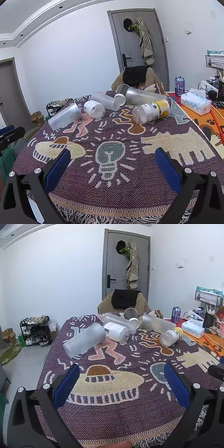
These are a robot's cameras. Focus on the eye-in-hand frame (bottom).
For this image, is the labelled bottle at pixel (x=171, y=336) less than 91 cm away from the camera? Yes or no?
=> Yes.
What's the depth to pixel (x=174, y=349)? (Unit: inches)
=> Roughly 15.3 in.
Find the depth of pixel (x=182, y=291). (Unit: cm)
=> Roughly 104.0 cm.
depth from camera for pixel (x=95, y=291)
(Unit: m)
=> Roughly 1.740 m.
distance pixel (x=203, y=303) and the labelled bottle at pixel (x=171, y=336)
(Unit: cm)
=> Roughly 85.4 cm.
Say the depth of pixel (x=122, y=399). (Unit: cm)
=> Roughly 21.7 cm.
